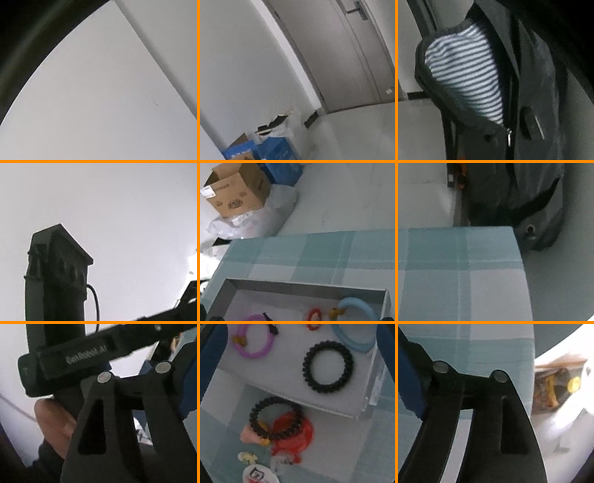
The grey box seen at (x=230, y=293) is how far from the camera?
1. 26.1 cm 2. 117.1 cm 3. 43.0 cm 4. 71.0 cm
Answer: 1
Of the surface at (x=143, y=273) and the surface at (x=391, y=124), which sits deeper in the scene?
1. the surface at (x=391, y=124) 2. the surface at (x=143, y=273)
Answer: 1
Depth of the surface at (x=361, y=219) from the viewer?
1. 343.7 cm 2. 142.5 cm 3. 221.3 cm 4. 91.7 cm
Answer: 4
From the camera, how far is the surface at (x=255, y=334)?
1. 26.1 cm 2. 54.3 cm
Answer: 1
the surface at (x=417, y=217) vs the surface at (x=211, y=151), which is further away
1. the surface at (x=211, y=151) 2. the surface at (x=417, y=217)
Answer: 1
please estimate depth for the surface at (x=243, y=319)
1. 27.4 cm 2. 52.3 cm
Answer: 1
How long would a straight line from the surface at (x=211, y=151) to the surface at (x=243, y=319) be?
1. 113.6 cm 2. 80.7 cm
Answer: 1
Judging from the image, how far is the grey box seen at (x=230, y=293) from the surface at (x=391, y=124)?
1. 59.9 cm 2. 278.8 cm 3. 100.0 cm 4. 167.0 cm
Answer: 4
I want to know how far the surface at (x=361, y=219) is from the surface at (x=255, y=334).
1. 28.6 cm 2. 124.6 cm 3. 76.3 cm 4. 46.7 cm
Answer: 3
